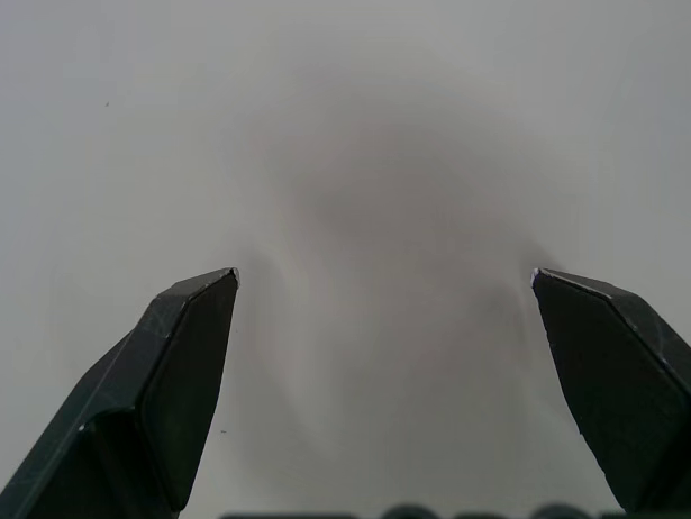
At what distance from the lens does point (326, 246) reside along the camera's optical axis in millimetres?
121

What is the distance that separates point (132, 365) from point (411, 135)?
91 mm

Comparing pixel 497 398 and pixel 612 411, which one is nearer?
pixel 612 411

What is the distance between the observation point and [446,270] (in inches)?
4.36

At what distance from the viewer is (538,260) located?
10.6 cm

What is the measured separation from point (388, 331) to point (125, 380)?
65 millimetres

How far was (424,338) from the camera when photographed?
10.8cm

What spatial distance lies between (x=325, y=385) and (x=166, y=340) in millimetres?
54

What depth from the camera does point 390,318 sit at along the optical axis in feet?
0.366

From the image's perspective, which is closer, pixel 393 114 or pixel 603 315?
pixel 603 315

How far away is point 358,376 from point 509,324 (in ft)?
0.126

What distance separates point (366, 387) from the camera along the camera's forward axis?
10.8cm

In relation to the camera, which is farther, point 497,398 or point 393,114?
point 393,114

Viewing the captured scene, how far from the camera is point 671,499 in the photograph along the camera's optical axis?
0.062 meters

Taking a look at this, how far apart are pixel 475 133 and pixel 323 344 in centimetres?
6.9

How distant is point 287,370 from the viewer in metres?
0.115

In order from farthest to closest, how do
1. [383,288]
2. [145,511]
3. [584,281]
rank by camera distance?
[383,288] → [584,281] → [145,511]

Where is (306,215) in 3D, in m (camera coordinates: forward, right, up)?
(0.125, -0.011, 0.012)

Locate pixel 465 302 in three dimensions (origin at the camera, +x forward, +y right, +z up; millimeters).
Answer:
(107, 29, -11)

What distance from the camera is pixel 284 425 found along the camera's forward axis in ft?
0.362

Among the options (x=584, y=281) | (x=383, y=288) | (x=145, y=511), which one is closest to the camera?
(x=145, y=511)

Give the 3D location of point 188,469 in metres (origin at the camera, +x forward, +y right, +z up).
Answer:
(0.071, -0.025, -0.034)
